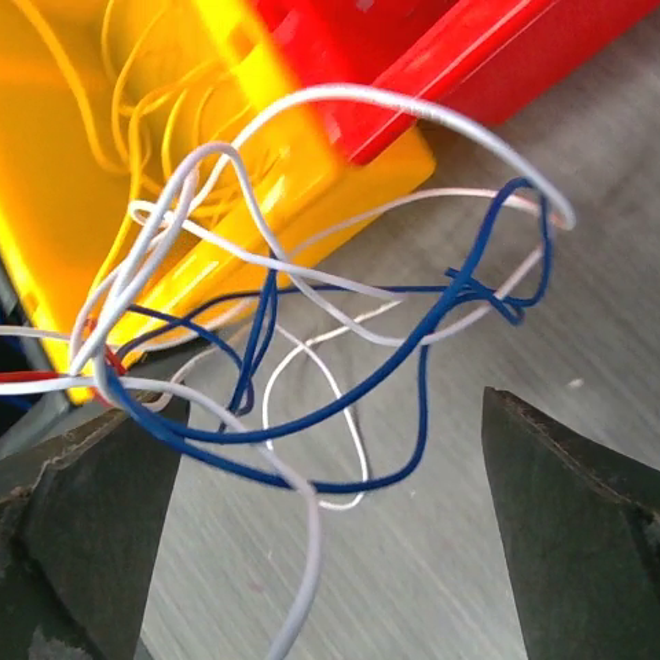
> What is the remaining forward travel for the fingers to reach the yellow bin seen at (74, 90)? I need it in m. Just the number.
0.137
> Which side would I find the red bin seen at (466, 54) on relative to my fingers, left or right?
right
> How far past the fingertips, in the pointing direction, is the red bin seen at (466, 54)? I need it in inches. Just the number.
0.6
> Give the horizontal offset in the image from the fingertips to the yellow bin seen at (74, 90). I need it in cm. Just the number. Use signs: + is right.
-10.2
